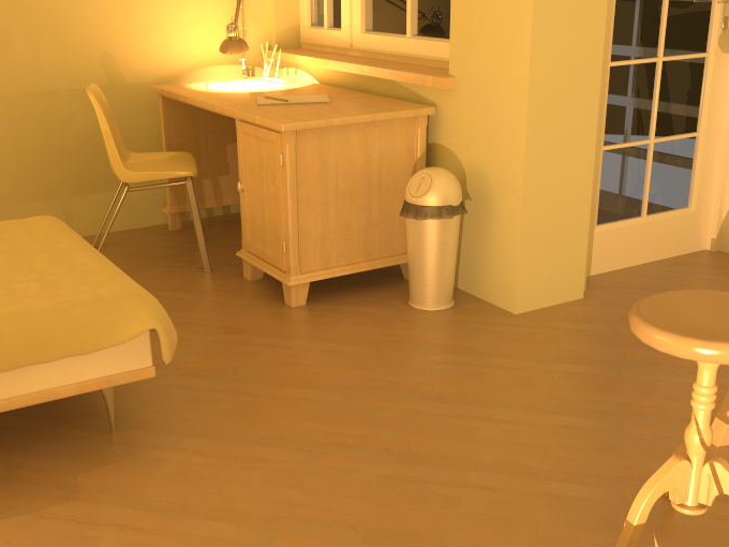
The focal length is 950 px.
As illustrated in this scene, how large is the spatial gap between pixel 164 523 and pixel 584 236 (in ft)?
6.89

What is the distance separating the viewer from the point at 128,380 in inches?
104

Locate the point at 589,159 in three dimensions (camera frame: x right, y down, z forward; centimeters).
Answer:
(83, -42, 362)

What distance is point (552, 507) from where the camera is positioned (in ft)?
7.71

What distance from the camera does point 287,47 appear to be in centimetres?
498

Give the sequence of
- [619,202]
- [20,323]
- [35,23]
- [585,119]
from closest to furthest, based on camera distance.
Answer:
1. [20,323]
2. [585,119]
3. [619,202]
4. [35,23]

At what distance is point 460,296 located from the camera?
3.83m

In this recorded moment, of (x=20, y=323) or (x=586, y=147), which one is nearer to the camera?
(x=20, y=323)

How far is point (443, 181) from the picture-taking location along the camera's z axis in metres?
3.54

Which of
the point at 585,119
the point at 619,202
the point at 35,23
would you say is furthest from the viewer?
the point at 35,23

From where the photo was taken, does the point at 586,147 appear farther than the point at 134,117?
No

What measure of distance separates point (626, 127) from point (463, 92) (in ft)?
2.46

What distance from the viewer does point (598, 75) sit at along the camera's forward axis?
353 centimetres

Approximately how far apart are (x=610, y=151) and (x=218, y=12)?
6.84 ft

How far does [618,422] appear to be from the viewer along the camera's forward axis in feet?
9.16

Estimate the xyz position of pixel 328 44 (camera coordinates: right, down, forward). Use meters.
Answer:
(-0.18, -1.12, 4.73)

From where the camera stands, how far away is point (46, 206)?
4.57 m

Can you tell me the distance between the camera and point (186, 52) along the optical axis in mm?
4746

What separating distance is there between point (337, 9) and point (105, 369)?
264 cm

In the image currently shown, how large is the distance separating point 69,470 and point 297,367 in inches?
35.3

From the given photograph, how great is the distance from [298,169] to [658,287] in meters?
1.54

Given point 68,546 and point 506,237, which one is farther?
point 506,237

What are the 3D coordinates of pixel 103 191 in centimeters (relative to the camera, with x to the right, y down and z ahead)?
(-130, -41, 470)
